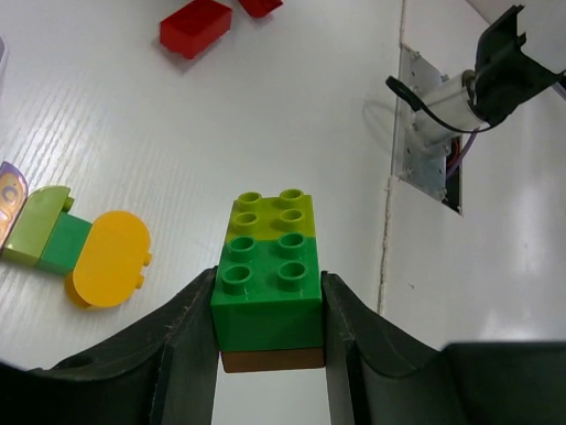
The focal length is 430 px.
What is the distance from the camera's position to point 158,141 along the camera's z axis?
0.343m

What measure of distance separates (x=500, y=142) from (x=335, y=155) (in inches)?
14.20

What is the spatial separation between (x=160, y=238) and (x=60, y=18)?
0.179 meters

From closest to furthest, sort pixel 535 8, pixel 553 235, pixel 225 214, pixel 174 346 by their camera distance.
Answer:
pixel 174 346 → pixel 225 214 → pixel 535 8 → pixel 553 235

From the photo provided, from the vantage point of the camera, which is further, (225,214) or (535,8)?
(535,8)

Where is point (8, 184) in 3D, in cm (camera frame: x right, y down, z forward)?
(-15.8, -1.6, 25.0)

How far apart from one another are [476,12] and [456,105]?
346 millimetres

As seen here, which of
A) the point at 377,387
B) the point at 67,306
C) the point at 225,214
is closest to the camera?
the point at 377,387

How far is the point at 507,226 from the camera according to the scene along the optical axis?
2.009 feet

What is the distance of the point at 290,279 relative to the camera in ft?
0.395

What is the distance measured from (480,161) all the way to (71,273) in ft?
1.821

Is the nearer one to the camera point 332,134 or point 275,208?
point 275,208

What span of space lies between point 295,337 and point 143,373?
65mm

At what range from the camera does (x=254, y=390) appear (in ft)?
1.089

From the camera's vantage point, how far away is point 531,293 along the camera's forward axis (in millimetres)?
606

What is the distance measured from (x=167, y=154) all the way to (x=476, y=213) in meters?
0.422

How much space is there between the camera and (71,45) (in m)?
0.324

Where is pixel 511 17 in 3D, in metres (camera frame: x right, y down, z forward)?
(0.223, -0.191, 0.420)

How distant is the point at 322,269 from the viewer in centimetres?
40.2

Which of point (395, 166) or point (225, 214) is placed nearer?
point (225, 214)

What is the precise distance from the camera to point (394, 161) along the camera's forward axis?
0.506 m

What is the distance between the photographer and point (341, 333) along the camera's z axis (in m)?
0.090

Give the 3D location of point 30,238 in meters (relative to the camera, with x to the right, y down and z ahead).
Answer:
(-0.146, 0.015, 0.249)
